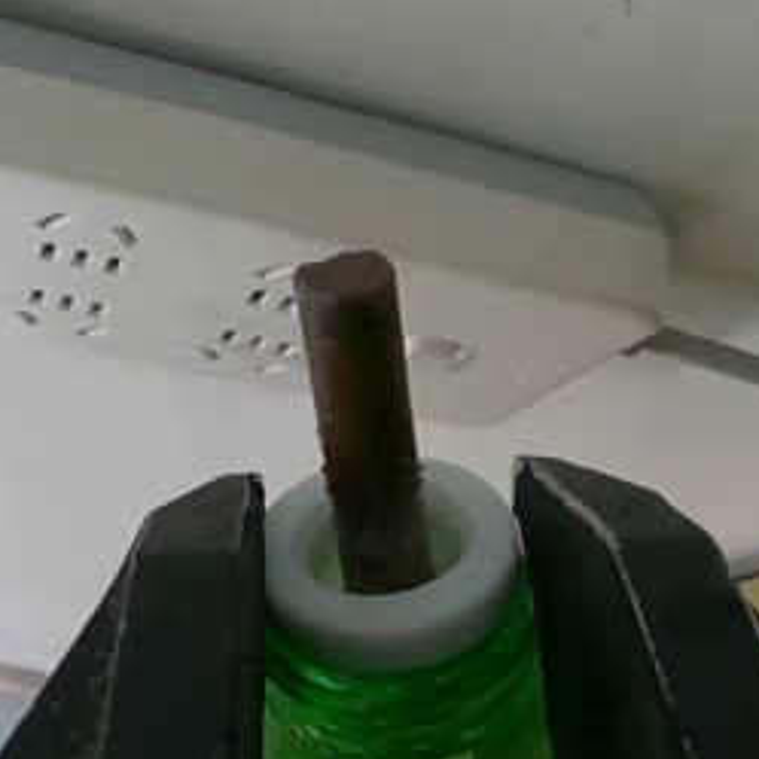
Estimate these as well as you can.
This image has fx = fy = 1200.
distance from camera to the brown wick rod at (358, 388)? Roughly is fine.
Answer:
~9 cm.
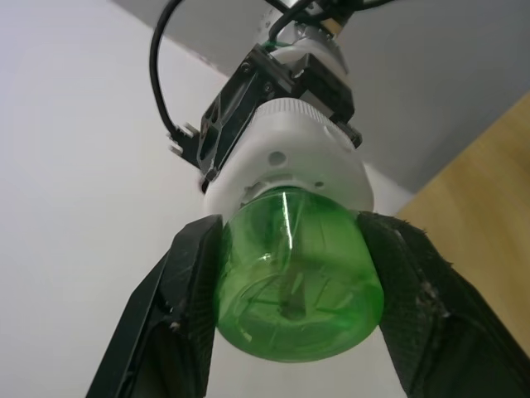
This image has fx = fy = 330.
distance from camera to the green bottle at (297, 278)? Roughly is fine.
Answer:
~7 cm.
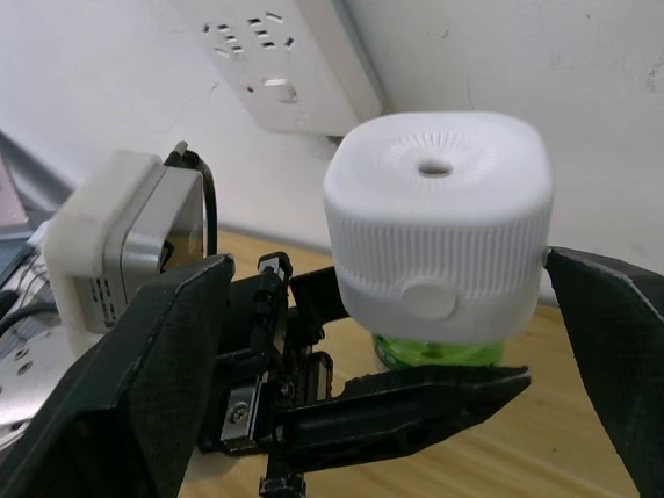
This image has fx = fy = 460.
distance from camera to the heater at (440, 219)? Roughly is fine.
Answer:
~9 cm.
